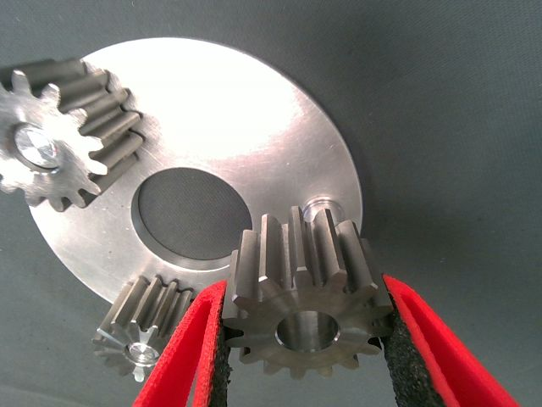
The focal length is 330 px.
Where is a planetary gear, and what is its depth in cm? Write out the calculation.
Location: (134, 332)
Endpoints: (113, 366), (163, 286)
Span in the image = sqrt((163 - 113)^2 + (366 - 286)^2) = 94 px
True span: about 3.9 cm
Depth = focal length * true span / span in the image = 330 * 3.9 / 94 = 13.7 cm
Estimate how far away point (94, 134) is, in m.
0.09
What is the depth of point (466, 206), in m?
0.13
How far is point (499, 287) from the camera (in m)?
0.15
